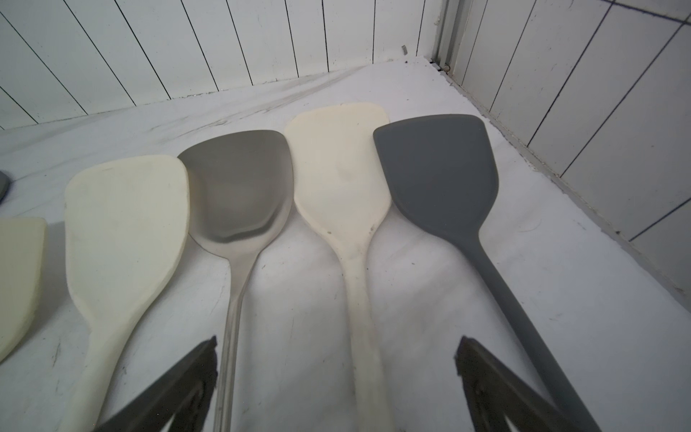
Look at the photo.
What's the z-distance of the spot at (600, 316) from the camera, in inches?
5.3 in

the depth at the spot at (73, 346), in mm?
153 mm

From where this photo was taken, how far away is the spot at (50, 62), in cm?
33.2 cm

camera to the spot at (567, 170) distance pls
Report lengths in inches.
9.3 in

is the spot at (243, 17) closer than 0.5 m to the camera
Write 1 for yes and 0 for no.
1

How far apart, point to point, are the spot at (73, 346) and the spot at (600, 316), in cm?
31.6 cm

